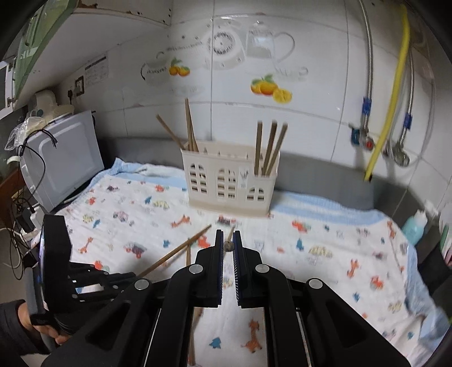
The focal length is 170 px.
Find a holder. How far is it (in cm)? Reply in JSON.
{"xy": [230, 180], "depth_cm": 34.2}
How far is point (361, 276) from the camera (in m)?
0.24
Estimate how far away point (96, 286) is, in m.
0.21
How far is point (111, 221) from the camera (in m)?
0.35
